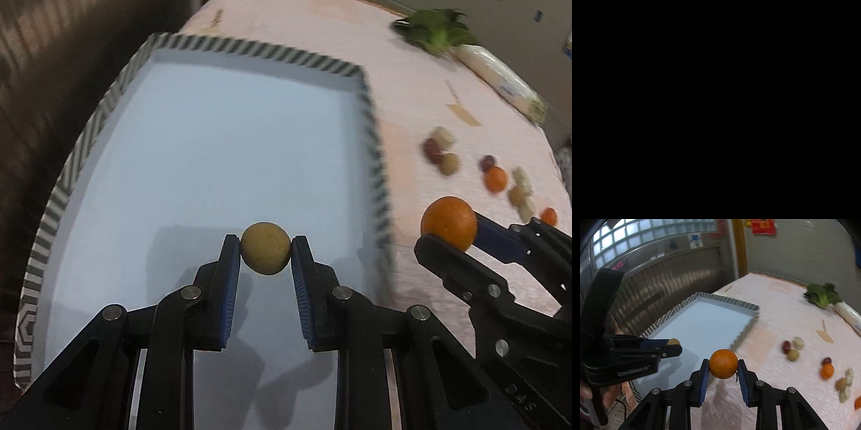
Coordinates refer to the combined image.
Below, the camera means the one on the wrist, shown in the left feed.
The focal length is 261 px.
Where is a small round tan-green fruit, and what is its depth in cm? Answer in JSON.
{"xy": [266, 247], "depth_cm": 11.2}
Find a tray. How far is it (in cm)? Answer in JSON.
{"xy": [375, 143], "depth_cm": 19.5}
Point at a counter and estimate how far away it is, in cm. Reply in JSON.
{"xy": [310, 15], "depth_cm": 36.3}
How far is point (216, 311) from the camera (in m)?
0.07
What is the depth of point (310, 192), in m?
0.20
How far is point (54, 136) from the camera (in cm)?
26.9
